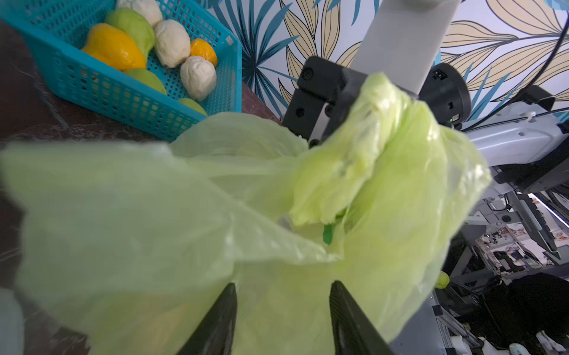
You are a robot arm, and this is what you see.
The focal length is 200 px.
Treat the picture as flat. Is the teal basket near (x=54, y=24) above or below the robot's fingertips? In the picture, the teal basket near (x=54, y=24) is above the robot's fingertips.
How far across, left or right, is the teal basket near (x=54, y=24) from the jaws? 29.2cm left, approximately.
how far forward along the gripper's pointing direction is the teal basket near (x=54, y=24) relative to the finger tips Still 24.6cm.
